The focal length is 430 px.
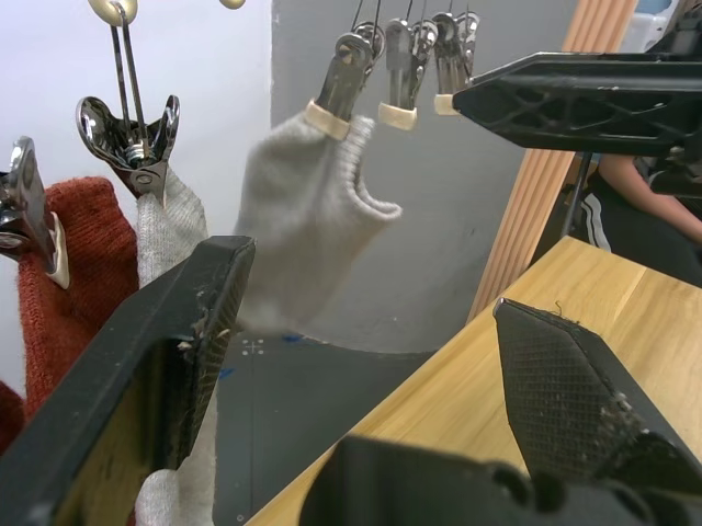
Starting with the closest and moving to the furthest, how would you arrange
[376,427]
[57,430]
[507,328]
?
[57,430], [507,328], [376,427]

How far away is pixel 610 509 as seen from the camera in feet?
0.170

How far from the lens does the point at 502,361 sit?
0.335 feet

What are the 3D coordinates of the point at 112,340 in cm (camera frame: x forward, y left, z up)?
(6.3, 3.5, -1.1)

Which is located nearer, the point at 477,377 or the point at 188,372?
the point at 188,372

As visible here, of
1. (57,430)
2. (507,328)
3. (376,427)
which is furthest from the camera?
(376,427)

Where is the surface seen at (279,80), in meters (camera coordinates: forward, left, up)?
(0.844, 0.137, 0.359)

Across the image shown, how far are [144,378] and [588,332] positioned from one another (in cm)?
7.7

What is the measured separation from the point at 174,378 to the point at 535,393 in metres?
0.068

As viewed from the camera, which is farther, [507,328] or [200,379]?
[507,328]

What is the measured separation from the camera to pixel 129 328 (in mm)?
65

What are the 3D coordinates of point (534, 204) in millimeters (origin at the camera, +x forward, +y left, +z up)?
(579, -252, 79)

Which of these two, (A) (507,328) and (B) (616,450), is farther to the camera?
(A) (507,328)

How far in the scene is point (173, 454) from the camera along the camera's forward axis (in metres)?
0.071

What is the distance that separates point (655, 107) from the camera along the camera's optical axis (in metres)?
0.120

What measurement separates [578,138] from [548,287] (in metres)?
0.446

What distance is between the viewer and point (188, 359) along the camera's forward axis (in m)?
0.064

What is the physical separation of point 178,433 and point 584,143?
139mm

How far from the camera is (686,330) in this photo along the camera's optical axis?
465 millimetres

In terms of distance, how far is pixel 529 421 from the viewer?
0.086 meters

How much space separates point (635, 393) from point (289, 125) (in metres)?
0.172

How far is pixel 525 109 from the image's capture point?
0.138 metres
